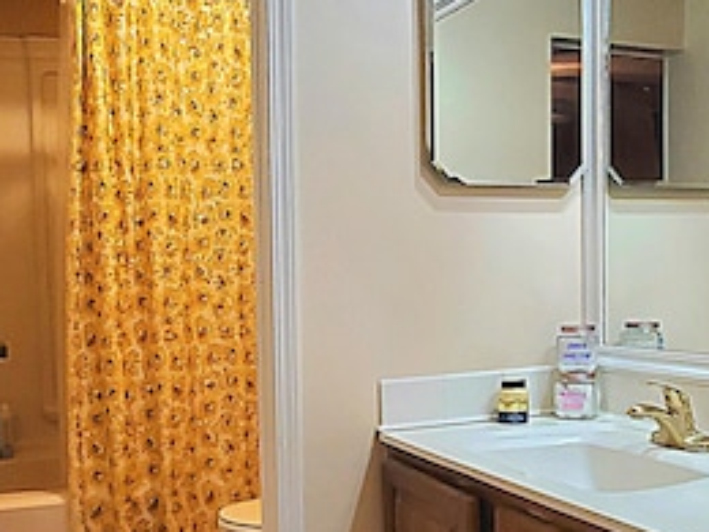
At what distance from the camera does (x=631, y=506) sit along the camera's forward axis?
4.65ft

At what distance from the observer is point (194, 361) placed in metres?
3.16

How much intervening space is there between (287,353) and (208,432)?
4.00ft

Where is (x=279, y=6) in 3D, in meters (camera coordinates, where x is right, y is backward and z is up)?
(-0.16, -2.06, 0.55)

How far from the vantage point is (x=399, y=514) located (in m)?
2.07

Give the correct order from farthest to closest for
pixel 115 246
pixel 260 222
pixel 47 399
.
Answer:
pixel 47 399
pixel 115 246
pixel 260 222

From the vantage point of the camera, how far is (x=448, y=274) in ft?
7.30

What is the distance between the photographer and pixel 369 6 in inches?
85.0

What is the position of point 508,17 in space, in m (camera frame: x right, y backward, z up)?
(0.37, -2.30, 0.59)

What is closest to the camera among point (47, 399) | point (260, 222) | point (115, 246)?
point (260, 222)

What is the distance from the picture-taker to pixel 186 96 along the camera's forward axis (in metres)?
3.15

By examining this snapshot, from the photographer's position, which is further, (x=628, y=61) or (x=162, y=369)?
(x=162, y=369)

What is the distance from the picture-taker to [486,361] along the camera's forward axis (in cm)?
227

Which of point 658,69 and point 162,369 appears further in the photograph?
point 162,369

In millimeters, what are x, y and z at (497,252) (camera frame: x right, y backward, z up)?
(347, -2280, 30)

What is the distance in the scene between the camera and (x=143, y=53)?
3.10 meters

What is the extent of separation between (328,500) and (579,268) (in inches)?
33.9

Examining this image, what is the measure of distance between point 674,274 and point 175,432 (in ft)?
5.67

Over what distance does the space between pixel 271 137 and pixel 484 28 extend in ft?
1.98

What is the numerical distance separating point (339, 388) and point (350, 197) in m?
0.43

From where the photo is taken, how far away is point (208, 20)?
3.18 m

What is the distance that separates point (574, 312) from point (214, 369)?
4.36ft

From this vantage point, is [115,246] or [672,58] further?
[115,246]
